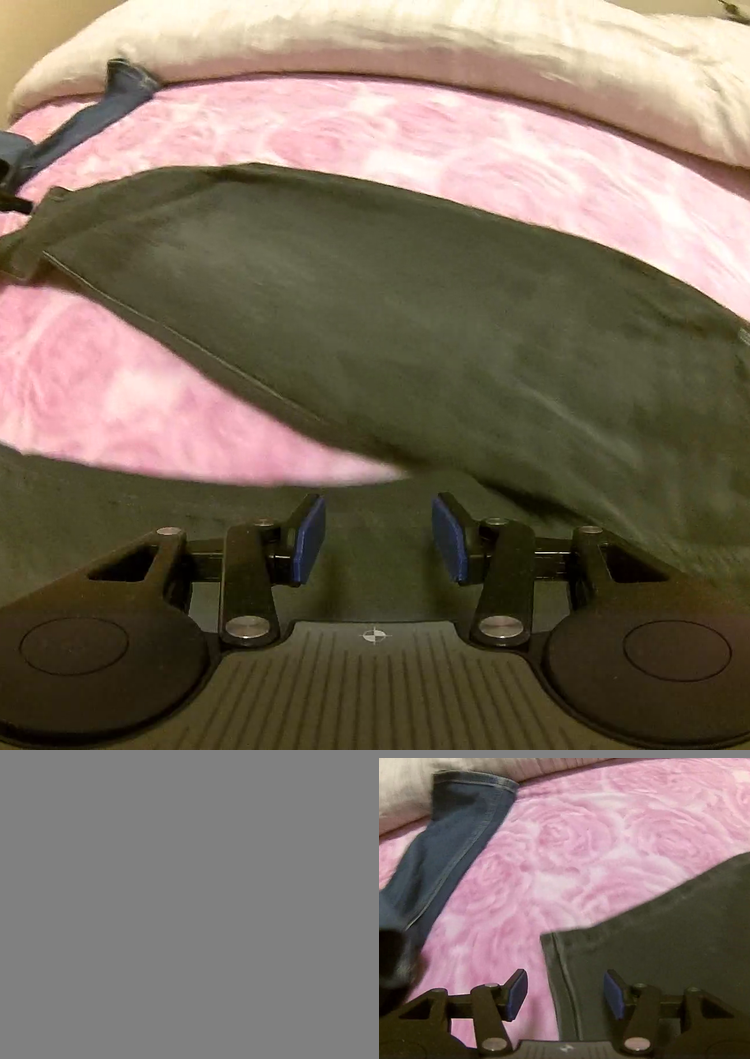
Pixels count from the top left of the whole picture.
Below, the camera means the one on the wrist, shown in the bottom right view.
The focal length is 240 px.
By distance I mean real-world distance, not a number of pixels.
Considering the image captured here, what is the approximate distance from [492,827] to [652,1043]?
1.023 ft

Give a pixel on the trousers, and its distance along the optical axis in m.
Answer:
(701,930), 0.178 m

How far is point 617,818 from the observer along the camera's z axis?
27.2 centimetres

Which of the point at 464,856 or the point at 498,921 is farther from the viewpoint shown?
the point at 464,856

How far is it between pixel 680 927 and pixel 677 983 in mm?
48

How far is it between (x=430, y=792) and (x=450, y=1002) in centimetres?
35.6

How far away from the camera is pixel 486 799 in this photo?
308mm

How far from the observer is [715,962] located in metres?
0.162

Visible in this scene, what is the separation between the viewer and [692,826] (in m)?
0.246

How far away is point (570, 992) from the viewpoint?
6.83 inches

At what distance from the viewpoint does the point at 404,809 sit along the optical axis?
1.039 ft

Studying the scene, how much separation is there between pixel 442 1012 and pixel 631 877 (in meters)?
0.196

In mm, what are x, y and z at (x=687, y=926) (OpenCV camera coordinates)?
(102, 14, 183)

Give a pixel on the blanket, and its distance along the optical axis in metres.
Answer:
(603, 837), 0.259 metres

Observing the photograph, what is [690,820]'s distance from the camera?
25.2 centimetres

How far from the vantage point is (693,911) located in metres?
0.188

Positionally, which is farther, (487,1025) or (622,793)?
(622,793)

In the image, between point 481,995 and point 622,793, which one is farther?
point 622,793

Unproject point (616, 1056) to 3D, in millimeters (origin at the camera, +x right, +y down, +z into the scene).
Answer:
(14, 40, 55)
